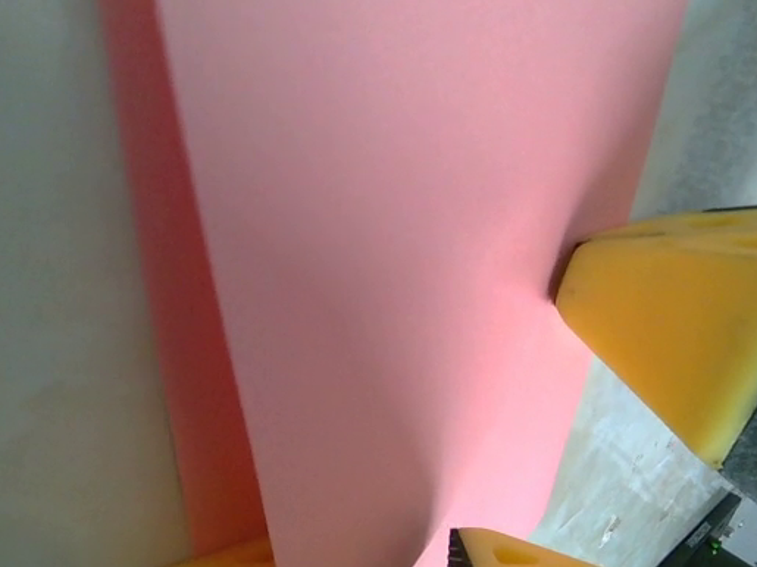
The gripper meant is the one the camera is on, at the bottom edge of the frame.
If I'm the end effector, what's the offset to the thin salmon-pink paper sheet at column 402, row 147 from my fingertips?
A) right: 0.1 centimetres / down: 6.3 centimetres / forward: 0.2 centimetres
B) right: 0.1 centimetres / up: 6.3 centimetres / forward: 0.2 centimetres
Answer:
B) right: 0.1 centimetres / up: 6.3 centimetres / forward: 0.2 centimetres
